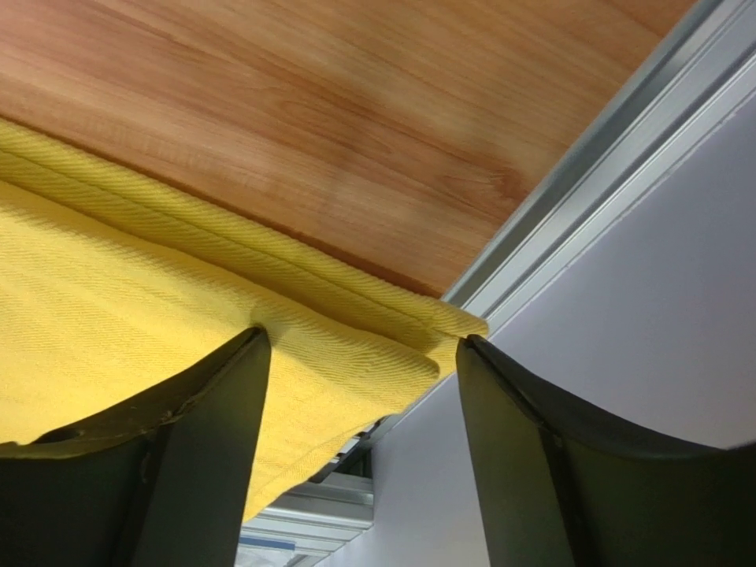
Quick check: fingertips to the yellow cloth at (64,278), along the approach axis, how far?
About 6 mm.
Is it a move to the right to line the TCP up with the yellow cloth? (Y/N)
N.
